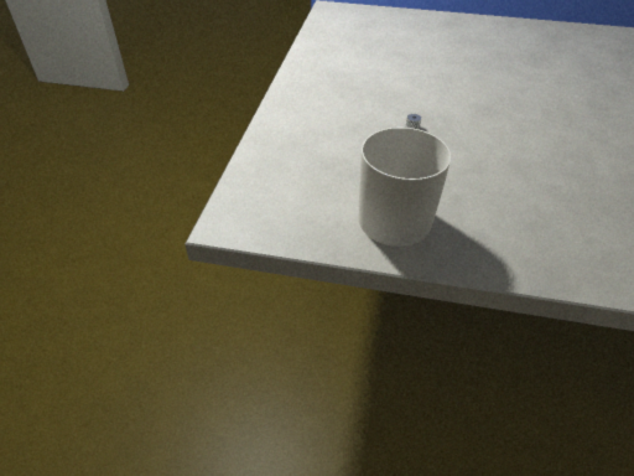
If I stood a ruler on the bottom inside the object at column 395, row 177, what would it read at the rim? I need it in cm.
9.3
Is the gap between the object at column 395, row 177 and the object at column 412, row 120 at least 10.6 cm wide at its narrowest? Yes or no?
yes
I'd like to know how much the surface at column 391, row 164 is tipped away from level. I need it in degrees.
88
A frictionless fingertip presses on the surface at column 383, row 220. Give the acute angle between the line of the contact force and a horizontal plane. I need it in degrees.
3
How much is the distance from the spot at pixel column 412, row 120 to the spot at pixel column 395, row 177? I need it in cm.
25.1
